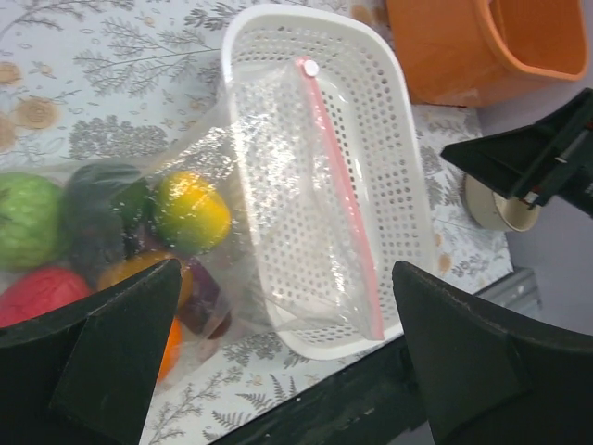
depth of pixel <75, 125> ... 33.3 centimetres
pixel <272, 395> range from camera ... 40.5 centimetres
depth reading for pixel <285, 198> ... 31.6 centimetres
viewer distance to pixel <471, 39> ... 43.6 centimetres
